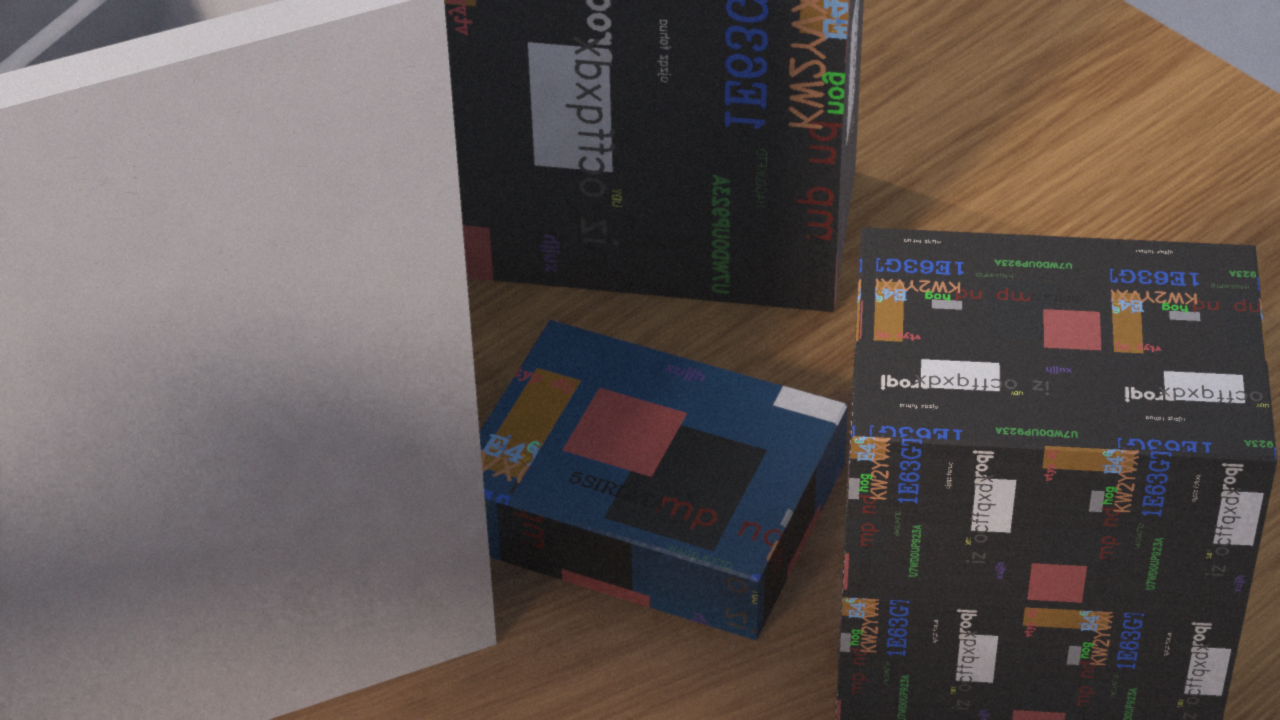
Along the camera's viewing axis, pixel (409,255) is 652 mm out.
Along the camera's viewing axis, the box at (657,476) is 768 mm out.
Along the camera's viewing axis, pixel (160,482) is 669 mm out.
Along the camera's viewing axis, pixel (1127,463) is 607 mm out.
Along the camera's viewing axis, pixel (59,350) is 629 mm out.
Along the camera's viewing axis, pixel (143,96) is 592 mm out.
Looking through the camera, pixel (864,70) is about 930 mm away.
